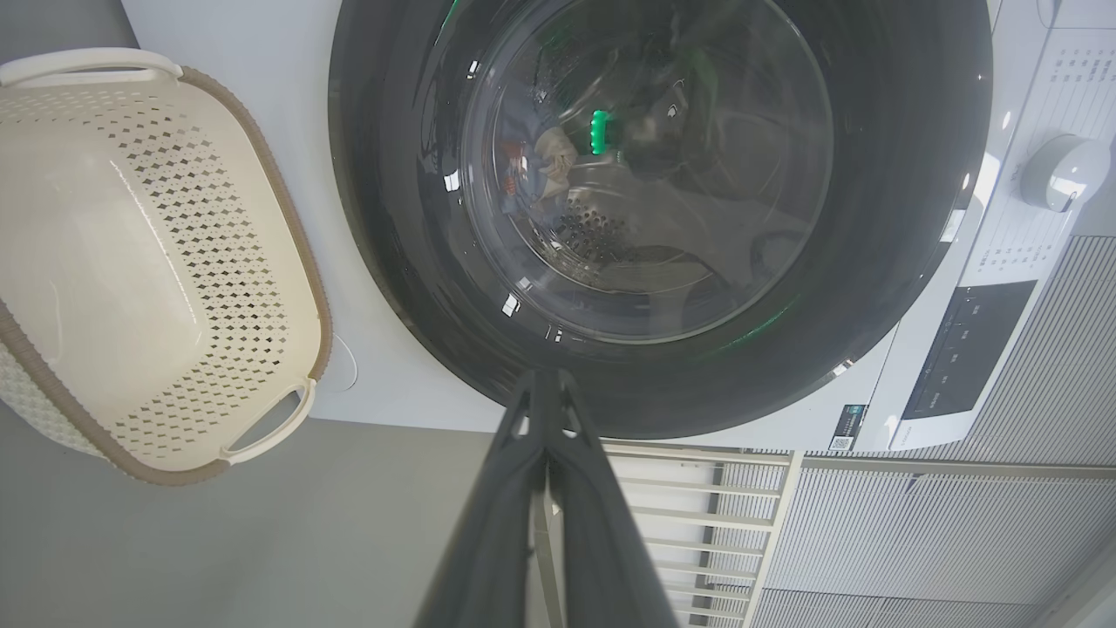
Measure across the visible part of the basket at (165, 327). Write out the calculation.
Physical size ≈ 29.7 cm
Edge pixels: (165, 58), (165, 483)
Size in pixels = 483 - 58 = 425 px
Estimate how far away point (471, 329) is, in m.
0.38
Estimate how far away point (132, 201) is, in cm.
37.5
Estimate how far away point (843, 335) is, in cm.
32.5
